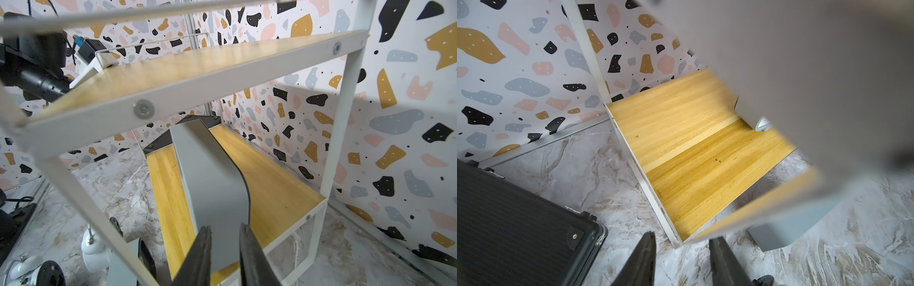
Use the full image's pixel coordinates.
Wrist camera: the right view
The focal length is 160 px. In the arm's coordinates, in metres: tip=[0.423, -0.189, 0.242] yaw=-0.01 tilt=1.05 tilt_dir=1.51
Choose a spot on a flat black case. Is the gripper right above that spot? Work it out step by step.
Flat black case: at (518, 223)
Going straight down, the gripper lands at: (671, 254)
Error right in the picture ≈ -0.228 m
Error up in the picture ≈ 0.035 m
Picture right, in the arm's axes = (cos(yaw), sin(yaw)) = (cos(-0.01), sin(-0.01)) = (1.000, -0.010)
Picture up, in the arm's axes = (-sin(yaw), cos(yaw)) = (0.010, 1.000)
Move = error right · picture right + error up · picture up = -0.228 · (1.000, -0.010) + 0.035 · (0.010, 1.000) = (-0.228, 0.037) m
New position = tip + move = (0.423, -0.189) + (-0.228, 0.037) = (0.195, -0.152) m
Length of the move = √((-0.228)² + 0.037²) = 0.231 m
Lined up (within 0.02 m)? 0.231 ≥ 0.02, so no
